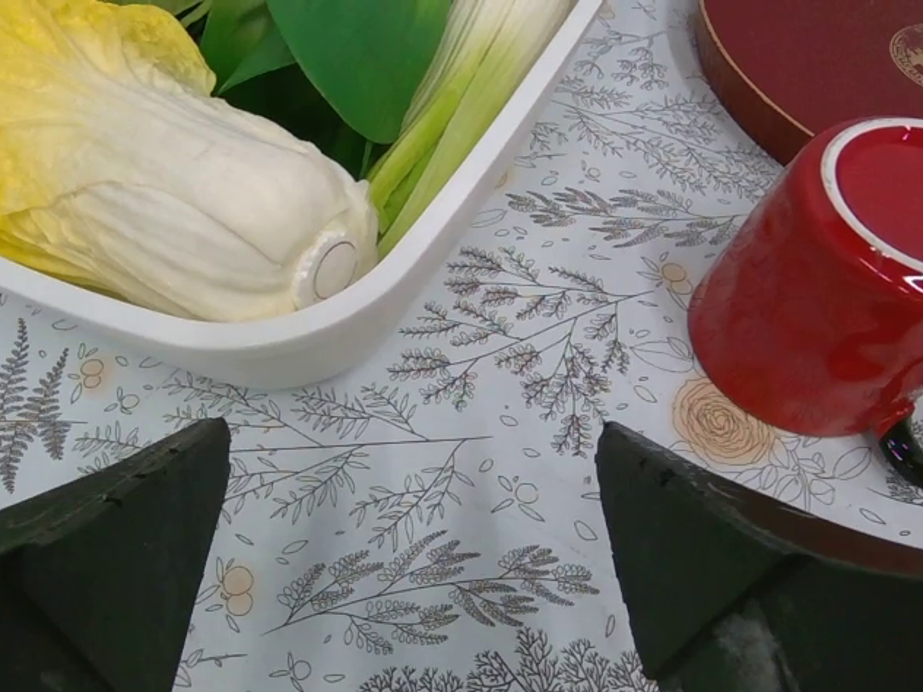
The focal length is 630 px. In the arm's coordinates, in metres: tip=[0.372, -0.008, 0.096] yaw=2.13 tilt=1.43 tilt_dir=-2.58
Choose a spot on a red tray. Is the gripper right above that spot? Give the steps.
Red tray: pixel (815, 64)
Going straight down, the gripper lands at: (409, 538)
Gap right in the image ≈ 0.227 m
Gap up in the image ≈ 0.263 m
Image right, in the arm's axes = (cos(yaw), sin(yaw)) = (cos(2.13), sin(2.13)) = (-0.531, 0.848)
Image up, in the arm's axes = (-sin(yaw), cos(yaw)) = (-0.848, -0.531)
Move = gap right * image right + gap up * image up = 0.227 * (-0.531, 0.848) + 0.263 * (-0.848, -0.531) = (-0.344, 0.053) m
Target = tip + move = (0.372, -0.008) + (-0.344, 0.053) = (0.028, 0.045) m
Length of the move = sqrt((-0.344)^2 + 0.053^2) = 0.348 m
Lined up (within 0.02 m)? 0.348 >= 0.02, so no
